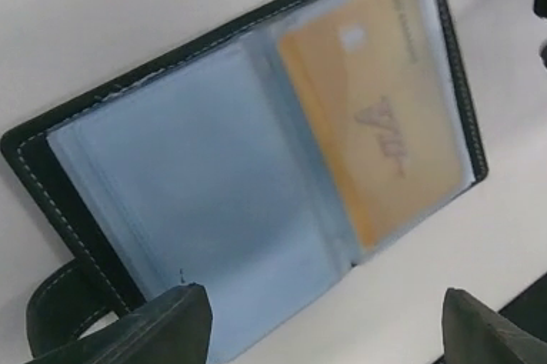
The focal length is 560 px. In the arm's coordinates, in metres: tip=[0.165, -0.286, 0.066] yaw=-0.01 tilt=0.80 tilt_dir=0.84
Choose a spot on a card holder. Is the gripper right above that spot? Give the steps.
Card holder: pixel (250, 164)
Going straight down, the gripper lands at: (241, 240)
Error right in the image ≈ 0.005 m
Error up in the image ≈ 0.026 m
Image right, in the arm's axes = (cos(yaw), sin(yaw)) = (cos(-0.01), sin(-0.01)) = (1.000, -0.010)
Image up, in the arm's axes = (-sin(yaw), cos(yaw)) = (0.010, 1.000)
Move = error right · image right + error up · image up = 0.005 · (1.000, -0.010) + 0.026 · (0.010, 1.000) = (0.005, 0.026) m
New position = tip + move = (0.165, -0.286) + (0.005, 0.026) = (0.170, -0.260) m
Distance to move = √(0.005² + 0.026²) = 0.026 m
Lined up (within 0.02 m)? 0.026 ≥ 0.02, so no
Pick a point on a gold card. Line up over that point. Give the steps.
Gold card: pixel (360, 60)
Going straight down, the gripper lands at: (241, 240)
Error right in the image ≈ 0.046 m
Error up in the image ≈ 0.058 m
Image right, in the arm's axes = (cos(yaw), sin(yaw)) = (cos(-0.01), sin(-0.01)) = (1.000, -0.010)
Image up, in the arm's axes = (-sin(yaw), cos(yaw)) = (0.010, 1.000)
Move = error right · image right + error up · image up = 0.046 · (1.000, -0.010) + 0.058 · (0.010, 1.000) = (0.047, 0.058) m
New position = tip + move = (0.165, -0.286) + (0.047, 0.058) = (0.212, -0.228) m
Distance to move = √(0.047² + 0.058²) = 0.075 m
Lined up to begin with (within 0.02 m)? 0.075 ≥ 0.02, so no
